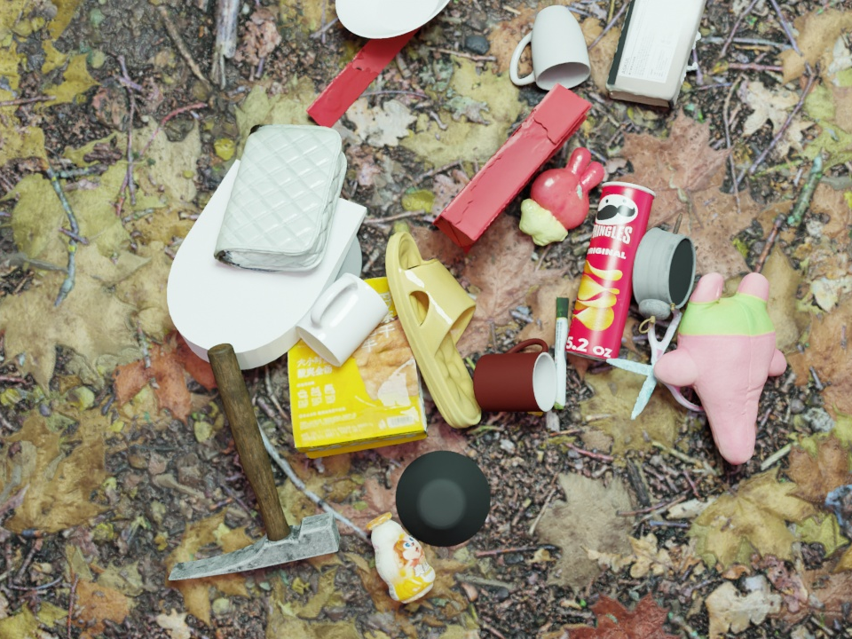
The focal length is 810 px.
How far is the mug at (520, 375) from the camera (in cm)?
102.4
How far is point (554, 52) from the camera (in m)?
1.032
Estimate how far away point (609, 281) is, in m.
1.004
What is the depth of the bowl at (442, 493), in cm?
103.4
